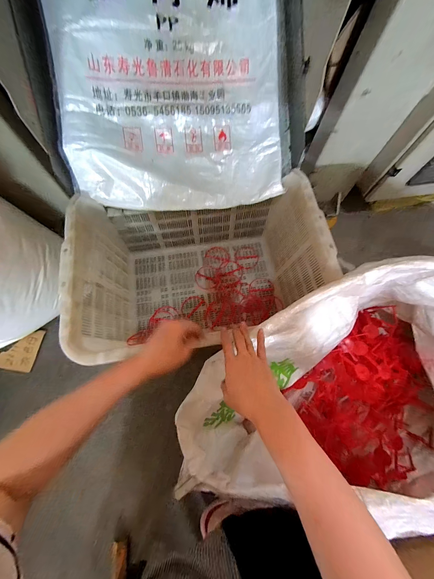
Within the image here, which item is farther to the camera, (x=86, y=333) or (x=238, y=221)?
(x=238, y=221)

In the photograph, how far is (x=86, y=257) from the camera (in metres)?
0.58

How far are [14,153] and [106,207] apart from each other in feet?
0.77

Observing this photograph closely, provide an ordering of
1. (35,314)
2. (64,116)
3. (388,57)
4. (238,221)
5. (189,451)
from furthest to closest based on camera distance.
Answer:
(238,221) > (35,314) > (64,116) > (388,57) > (189,451)

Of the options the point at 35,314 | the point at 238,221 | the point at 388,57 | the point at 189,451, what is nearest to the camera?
the point at 189,451

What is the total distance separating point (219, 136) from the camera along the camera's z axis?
62.0 cm

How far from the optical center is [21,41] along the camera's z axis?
0.47 meters

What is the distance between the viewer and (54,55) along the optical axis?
20.51 inches

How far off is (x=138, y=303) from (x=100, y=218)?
284 mm

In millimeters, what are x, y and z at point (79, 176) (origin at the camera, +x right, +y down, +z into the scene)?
(-346, -283, 567)

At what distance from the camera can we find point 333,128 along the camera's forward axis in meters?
0.59

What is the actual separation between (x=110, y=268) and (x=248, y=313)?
46.3 cm

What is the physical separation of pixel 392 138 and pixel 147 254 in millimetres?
821

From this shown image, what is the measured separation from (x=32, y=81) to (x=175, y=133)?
31.2cm

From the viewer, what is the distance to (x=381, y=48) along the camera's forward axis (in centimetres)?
44.3

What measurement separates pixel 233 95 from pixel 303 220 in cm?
38.1

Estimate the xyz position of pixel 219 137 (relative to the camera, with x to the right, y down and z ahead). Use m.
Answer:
(0.008, -0.418, 0.620)

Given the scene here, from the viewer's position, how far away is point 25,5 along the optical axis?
49.3cm

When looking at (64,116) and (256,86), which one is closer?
(64,116)

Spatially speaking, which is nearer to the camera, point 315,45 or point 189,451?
point 189,451

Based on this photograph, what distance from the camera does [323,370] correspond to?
0.65 m

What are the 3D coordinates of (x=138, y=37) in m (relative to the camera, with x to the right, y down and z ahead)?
(-0.190, -0.607, 0.544)

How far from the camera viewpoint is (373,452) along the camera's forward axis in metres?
0.60
